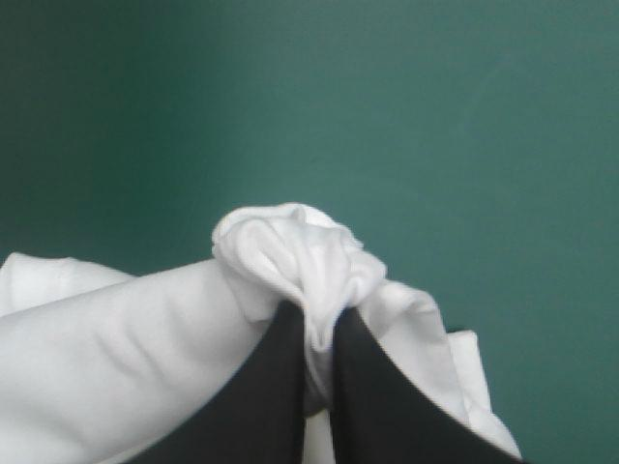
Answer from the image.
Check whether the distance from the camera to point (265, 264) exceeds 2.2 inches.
yes

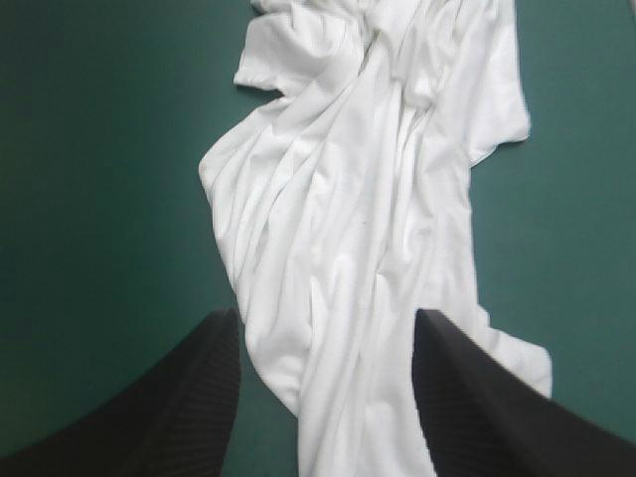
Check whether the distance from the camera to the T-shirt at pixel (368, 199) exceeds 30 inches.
no

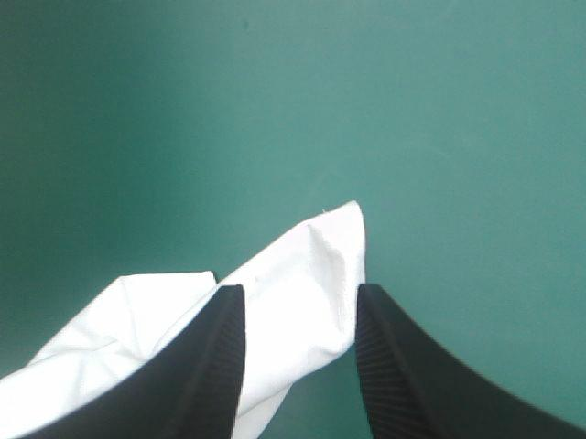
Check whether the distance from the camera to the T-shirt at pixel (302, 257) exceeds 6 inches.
yes

